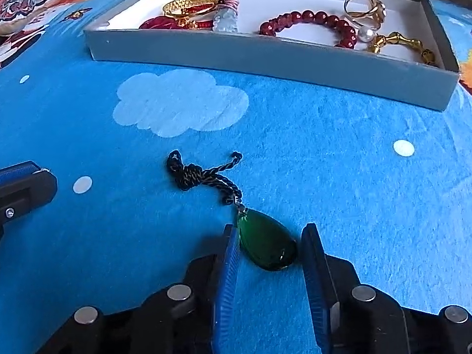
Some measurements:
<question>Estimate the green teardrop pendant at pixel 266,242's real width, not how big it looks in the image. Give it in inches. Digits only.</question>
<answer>0.8</answer>
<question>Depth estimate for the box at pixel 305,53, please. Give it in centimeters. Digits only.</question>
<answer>18.1</answer>
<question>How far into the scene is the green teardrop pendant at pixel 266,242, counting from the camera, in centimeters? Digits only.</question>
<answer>12.7</answer>
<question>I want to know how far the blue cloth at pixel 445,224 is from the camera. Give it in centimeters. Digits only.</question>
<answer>13.2</answer>
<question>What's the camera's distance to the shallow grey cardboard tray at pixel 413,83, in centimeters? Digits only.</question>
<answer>17.3</answer>
